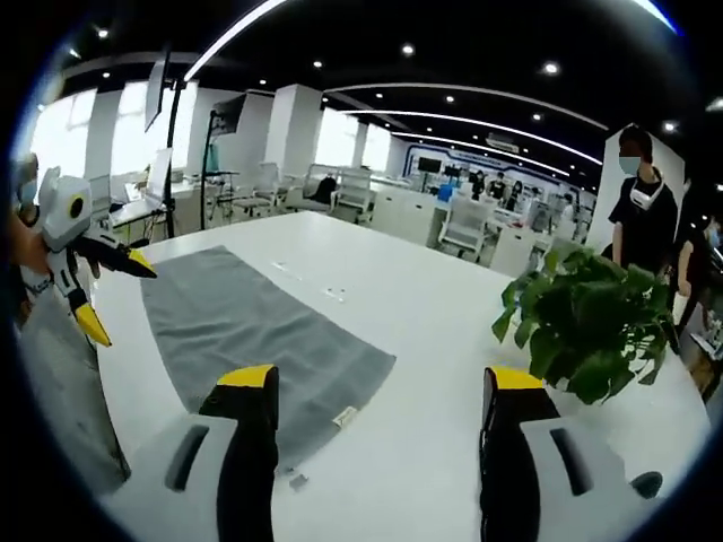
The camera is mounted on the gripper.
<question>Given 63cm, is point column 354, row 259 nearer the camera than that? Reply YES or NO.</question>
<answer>NO</answer>
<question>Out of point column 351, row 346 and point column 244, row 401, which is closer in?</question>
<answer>point column 244, row 401</answer>
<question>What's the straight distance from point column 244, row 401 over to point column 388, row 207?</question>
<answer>roughly 295.9cm</answer>
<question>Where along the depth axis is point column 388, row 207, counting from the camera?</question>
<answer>roughly 291.7cm</answer>
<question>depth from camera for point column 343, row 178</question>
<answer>roughly 303.7cm</answer>
